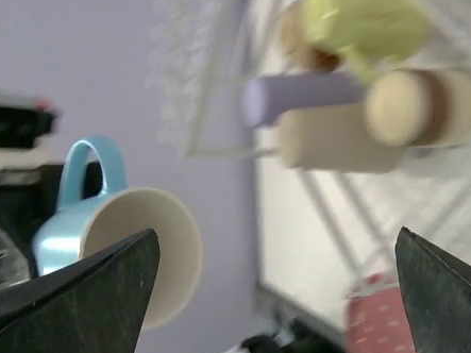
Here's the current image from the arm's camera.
the light-blue cup seen at (84, 227) left or right of hand ... left
the light-blue cup seen at (84, 227) camera depth ... 0.222 meters
